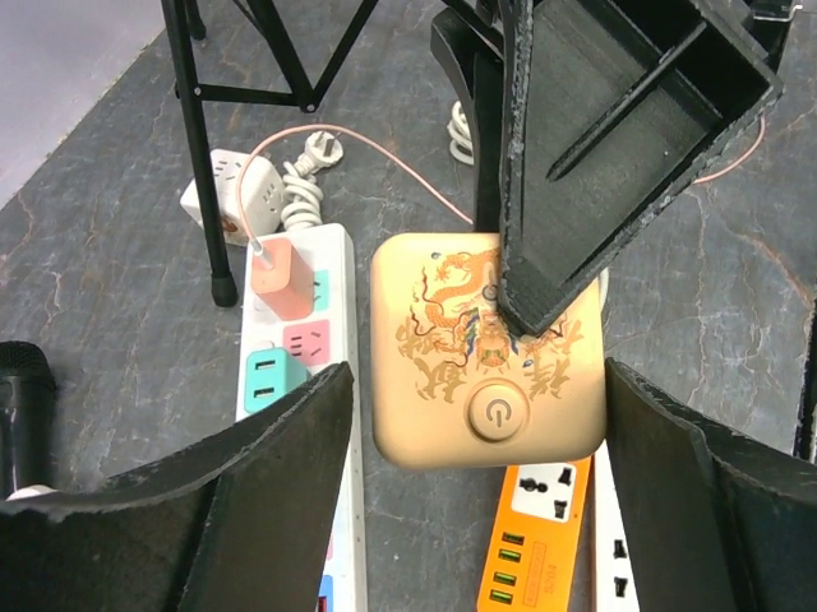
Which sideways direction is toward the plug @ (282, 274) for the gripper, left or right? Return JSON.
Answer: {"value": "left"}
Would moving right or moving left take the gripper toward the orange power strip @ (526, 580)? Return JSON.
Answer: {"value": "right"}
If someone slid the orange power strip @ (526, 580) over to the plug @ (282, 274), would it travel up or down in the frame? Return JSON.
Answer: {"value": "up"}
